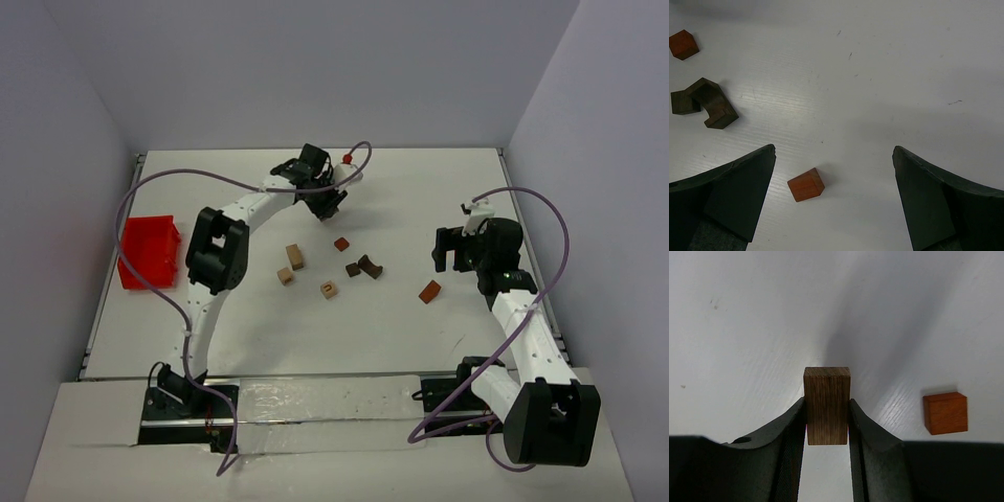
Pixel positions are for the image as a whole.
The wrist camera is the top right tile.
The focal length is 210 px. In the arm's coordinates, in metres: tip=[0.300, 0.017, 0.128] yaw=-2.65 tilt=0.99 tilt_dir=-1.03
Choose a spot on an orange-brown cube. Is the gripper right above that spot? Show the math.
Orange-brown cube: at (806, 184)
Going straight down, the gripper lands at: (844, 148)
Gap right in the picture ≈ -0.042 m
Gap up in the picture ≈ -0.041 m
Picture right, in the arm's axes = (cos(yaw), sin(yaw)) = (cos(-2.65), sin(-2.65)) = (-0.882, -0.472)
Picture up, in the arm's axes = (-sin(yaw), cos(yaw)) = (0.472, -0.882)
Move = gap right × picture right + gap up × picture up = -0.042 × (-0.882, -0.472) + (-0.041) × (0.472, -0.882) = (0.018, 0.056) m
New position = tip + move = (0.300, 0.017) + (0.018, 0.056) = (0.318, 0.073) m
Distance to move = √(0.018² + 0.056²) = 0.059 m
Lined up (within 0.02 m)? 0.059 ≥ 0.02, so no
